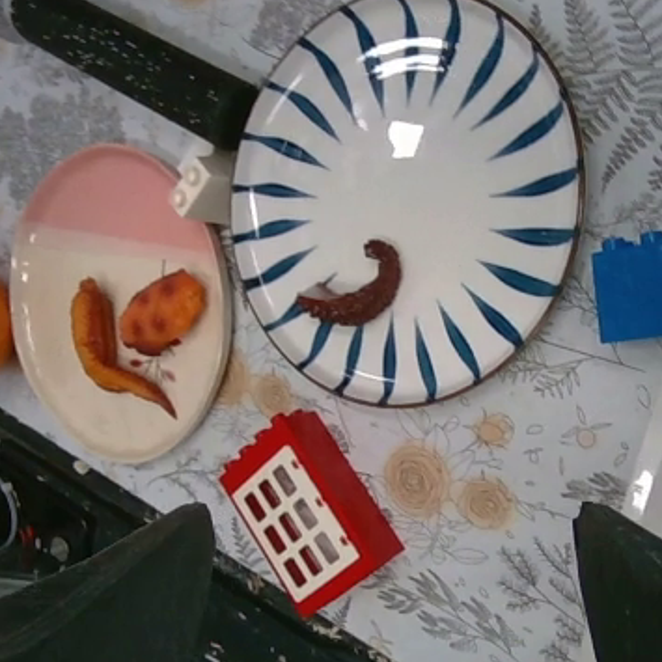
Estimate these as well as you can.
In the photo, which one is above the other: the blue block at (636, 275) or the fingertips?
The blue block at (636, 275)
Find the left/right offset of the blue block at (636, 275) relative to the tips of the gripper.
Right: 0.096 meters
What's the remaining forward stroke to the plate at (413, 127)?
Approximately 0.267 meters
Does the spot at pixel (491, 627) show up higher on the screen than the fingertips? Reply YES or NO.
NO
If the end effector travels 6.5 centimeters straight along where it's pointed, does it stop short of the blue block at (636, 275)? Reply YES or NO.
YES
